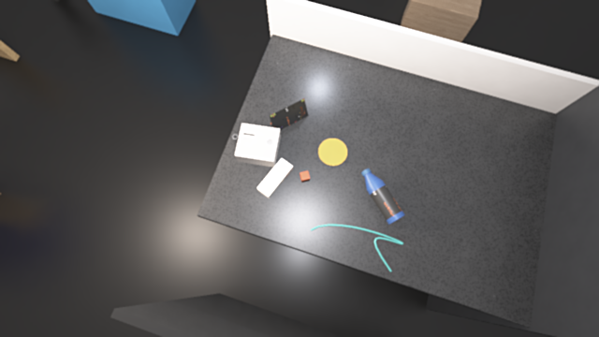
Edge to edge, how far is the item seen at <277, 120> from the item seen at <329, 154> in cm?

11.0

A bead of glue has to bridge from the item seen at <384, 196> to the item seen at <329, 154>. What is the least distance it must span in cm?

7.5

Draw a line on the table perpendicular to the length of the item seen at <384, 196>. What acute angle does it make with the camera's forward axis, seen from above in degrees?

60

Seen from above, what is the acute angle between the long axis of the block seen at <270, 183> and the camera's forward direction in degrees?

36

